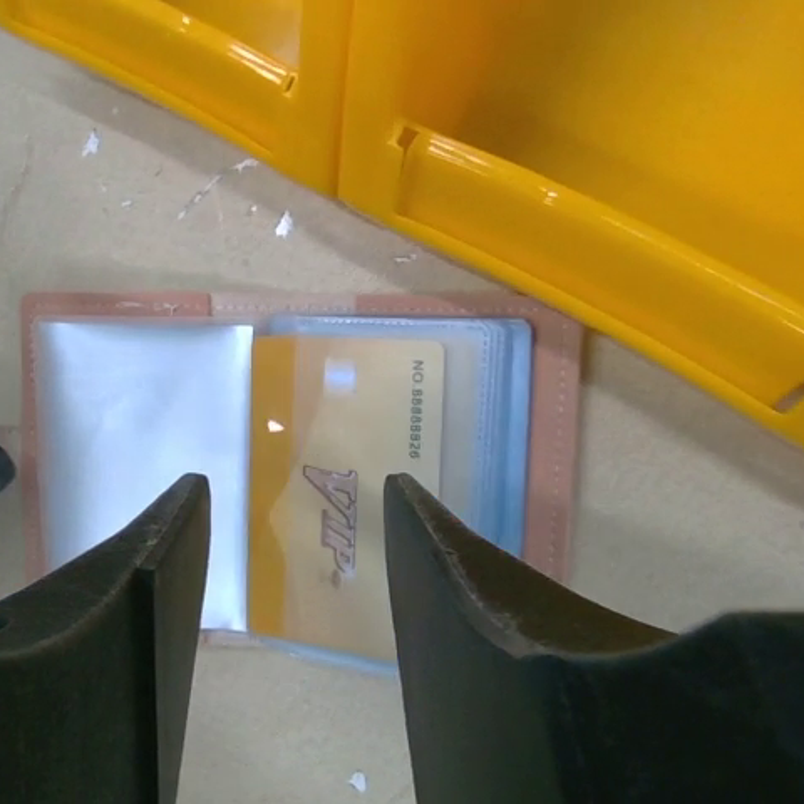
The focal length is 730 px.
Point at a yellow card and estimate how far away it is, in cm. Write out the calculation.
Position in the image: (345, 392)
Edges: (340, 651), (349, 339)
Span in pixels = sqrt((349 - 340)**2 + (651 - 339)**2) = 312 px
Actual span ~ 8.5 cm
Distance from the camera = focal length * actual span / span in pixels = 730 * 8.5 / 312 = 19.9 cm
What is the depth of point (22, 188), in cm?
23.7
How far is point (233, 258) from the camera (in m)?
0.214
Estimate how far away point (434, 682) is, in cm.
8.7
